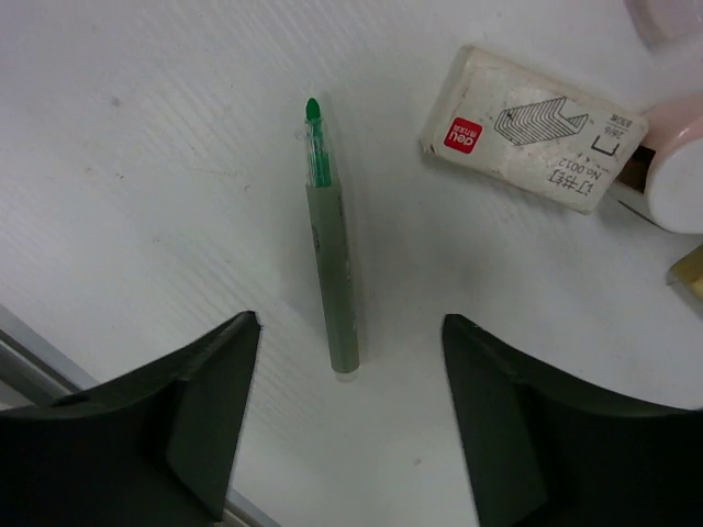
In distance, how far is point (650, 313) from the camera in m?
0.158

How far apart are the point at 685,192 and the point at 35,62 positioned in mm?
192

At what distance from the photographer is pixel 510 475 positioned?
84 mm

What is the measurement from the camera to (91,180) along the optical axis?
151 millimetres

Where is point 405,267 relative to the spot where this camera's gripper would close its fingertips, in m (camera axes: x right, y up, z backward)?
(0.021, 0.019, -0.008)

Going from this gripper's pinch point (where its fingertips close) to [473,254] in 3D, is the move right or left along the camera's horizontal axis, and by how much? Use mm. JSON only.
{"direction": "right", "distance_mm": 44}

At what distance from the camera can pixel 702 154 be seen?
108mm

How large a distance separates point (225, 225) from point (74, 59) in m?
0.068

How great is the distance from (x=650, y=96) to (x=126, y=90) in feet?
0.519

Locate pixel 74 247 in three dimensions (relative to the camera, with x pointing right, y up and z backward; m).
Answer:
(-0.105, 0.005, -0.164)

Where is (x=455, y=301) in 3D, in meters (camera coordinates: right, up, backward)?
(0.040, -0.015, -0.162)

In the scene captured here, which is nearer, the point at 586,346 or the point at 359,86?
the point at 359,86

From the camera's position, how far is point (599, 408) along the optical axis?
64 mm

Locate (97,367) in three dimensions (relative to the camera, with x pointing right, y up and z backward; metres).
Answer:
(-0.113, -0.048, -0.194)

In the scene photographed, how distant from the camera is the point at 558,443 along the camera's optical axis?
6.3 centimetres

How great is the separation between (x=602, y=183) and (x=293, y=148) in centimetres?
9.3

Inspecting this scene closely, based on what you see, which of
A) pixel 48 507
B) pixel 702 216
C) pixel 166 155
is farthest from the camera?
pixel 166 155

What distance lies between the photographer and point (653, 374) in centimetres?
17.1

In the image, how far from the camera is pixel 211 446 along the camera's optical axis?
0.340 ft

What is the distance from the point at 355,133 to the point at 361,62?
0.068 feet

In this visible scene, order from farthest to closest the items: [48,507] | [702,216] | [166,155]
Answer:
[166,155]
[702,216]
[48,507]

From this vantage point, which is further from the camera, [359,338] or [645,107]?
[359,338]

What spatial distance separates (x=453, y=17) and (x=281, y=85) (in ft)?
0.173

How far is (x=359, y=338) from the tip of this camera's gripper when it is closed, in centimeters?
2.7

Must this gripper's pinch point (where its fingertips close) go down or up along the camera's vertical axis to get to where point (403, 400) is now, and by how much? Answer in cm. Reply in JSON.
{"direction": "down", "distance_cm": 3.9}

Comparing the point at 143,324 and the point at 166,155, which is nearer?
the point at 166,155

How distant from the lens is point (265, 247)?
0.158 metres
